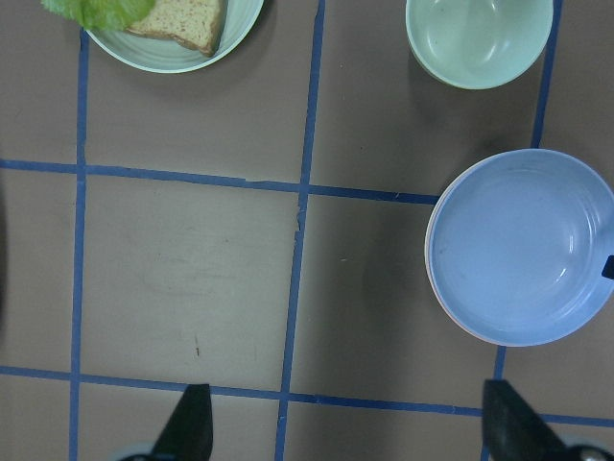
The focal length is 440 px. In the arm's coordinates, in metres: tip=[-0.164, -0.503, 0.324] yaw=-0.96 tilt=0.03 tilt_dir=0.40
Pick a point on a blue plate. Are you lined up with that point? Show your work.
Blue plate: pixel (519, 245)
Spot straight below the gripper: (321, 258)
Offset right in the image ≈ 0.217 m
Offset up in the image ≈ 0.010 m
Image right, in the arm's axes = (cos(yaw), sin(yaw)) = (cos(-0.96), sin(-0.96)) = (0.574, -0.819)
Image up, in the arm's axes = (-sin(yaw), cos(yaw)) = (0.819, 0.574)
Move = offset right × image right + offset up × image up = 0.217 × (0.574, -0.819) + 0.010 × (0.819, 0.574) = (0.133, -0.172) m
Goal = tip + move = (-0.164, -0.503) + (0.133, -0.172) = (-0.031, -0.675) m
Distance to move = √(0.133² + (-0.172)²) = 0.217 m
Lined up (within 0.02 m)? 0.217 ≥ 0.02, so no
